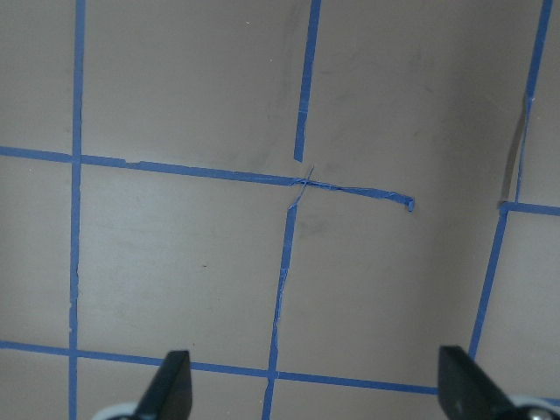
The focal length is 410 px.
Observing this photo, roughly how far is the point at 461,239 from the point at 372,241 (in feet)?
0.334

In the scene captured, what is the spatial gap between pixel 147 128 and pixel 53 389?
0.349 metres

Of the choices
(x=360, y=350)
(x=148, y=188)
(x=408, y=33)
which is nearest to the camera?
(x=408, y=33)

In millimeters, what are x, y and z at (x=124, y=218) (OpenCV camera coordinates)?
(-178, 8, 464)

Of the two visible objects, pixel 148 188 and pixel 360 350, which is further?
pixel 360 350

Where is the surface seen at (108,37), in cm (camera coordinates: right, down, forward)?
(-18.1, -18.4, 42.7)

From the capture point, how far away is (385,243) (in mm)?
466

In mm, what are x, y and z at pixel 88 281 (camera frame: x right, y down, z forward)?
(-227, 82, 478)

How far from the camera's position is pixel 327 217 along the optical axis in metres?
0.461

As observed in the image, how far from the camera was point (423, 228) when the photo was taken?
0.462m

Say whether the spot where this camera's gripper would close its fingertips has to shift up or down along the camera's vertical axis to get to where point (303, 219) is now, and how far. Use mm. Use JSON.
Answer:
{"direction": "up", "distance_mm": 49}

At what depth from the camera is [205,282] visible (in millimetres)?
477

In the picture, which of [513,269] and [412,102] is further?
[513,269]

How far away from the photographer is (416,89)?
0.433 meters

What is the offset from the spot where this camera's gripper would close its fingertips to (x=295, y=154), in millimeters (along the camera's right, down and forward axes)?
(3, -121, 287)

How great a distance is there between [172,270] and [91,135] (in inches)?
6.94

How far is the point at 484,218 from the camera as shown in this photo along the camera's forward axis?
1.505ft

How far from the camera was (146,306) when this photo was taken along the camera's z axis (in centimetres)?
48.4

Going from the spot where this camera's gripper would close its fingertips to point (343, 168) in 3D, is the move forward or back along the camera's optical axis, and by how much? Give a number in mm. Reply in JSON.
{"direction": "forward", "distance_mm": 290}

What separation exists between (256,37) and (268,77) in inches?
1.66

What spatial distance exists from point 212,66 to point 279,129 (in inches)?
3.84

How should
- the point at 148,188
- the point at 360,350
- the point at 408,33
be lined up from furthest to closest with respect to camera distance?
the point at 360,350, the point at 148,188, the point at 408,33

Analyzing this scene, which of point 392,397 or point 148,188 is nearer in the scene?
point 148,188

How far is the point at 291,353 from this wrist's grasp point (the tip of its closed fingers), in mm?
352

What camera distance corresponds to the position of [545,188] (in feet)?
1.481

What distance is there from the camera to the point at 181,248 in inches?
18.50

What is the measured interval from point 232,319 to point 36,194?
266 millimetres
